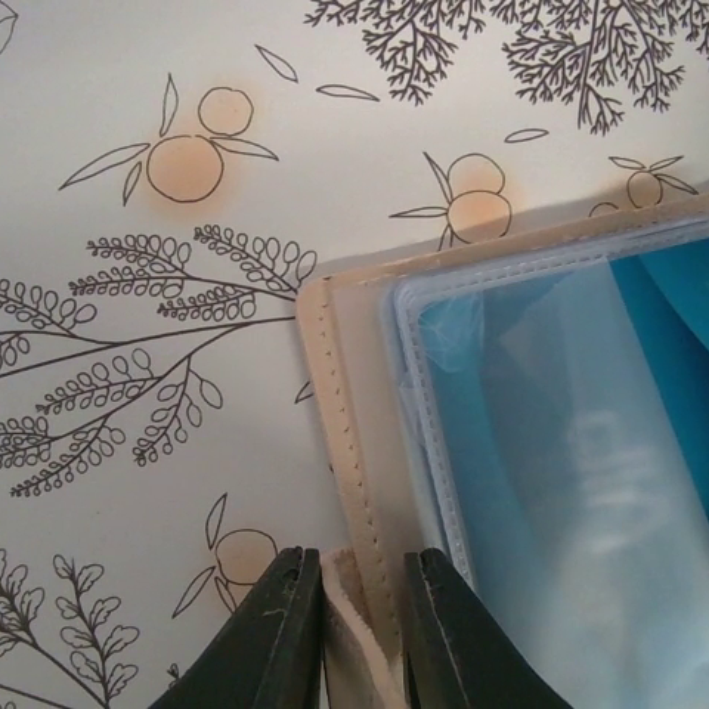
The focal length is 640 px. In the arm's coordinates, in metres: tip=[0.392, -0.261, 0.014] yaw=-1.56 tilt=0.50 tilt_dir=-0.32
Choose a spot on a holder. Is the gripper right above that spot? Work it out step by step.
Holder: pixel (350, 384)
Spot straight below the gripper: (363, 580)
Offset right in the picture ≈ -0.002 m
Offset up in the picture ≈ 0.029 m
Picture right, in the arm's axes = (cos(yaw), sin(yaw)) = (cos(-1.56), sin(-1.56)) = (0.011, -1.000)
Picture up, in the arm's axes = (-sin(yaw), cos(yaw)) = (1.000, 0.011)
Move = offset right × picture right + offset up × picture up = -0.002 × (0.011, -1.000) + 0.029 × (1.000, 0.011) = (0.029, 0.002) m
Goal = tip + move = (0.392, -0.261) + (0.029, 0.002) = (0.421, -0.259) m
Distance to move = √(0.029² + 0.002²) = 0.029 m
Lined up (within 0.02 m)? 0.029 ≥ 0.02, so no
